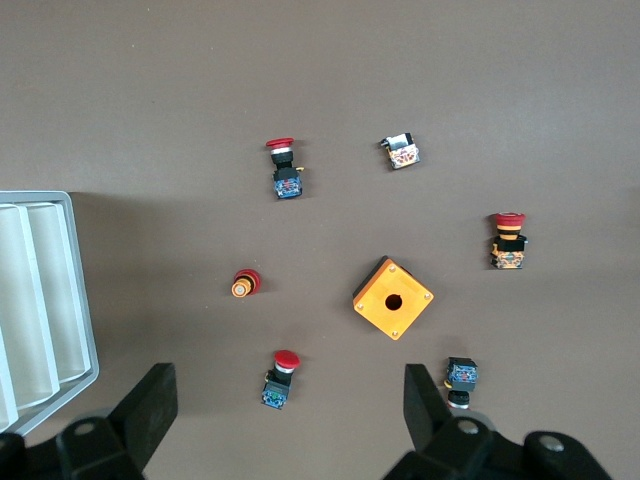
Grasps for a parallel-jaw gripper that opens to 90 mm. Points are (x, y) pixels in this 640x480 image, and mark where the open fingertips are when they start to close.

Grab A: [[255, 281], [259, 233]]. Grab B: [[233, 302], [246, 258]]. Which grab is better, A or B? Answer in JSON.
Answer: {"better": "B", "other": "finger_hits_object"}

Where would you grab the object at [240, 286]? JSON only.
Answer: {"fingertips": [[243, 303], [249, 263]]}

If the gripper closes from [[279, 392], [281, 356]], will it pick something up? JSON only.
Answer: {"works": false, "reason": "too_narrow"}

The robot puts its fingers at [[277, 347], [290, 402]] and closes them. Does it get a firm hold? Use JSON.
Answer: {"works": true}

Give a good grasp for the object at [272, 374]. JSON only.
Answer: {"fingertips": [[261, 368], [298, 381]]}

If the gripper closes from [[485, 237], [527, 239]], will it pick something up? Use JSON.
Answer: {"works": true}

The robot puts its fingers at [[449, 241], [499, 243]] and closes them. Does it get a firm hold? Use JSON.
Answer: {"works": false, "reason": "finger_hits_object"}

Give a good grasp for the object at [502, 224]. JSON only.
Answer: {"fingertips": [[484, 239], [527, 240]]}

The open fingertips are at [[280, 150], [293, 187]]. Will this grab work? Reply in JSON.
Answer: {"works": false, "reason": "too_narrow"}

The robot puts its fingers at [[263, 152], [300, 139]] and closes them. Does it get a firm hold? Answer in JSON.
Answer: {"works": true}

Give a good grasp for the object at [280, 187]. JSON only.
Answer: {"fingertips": [[268, 173], [305, 165]]}

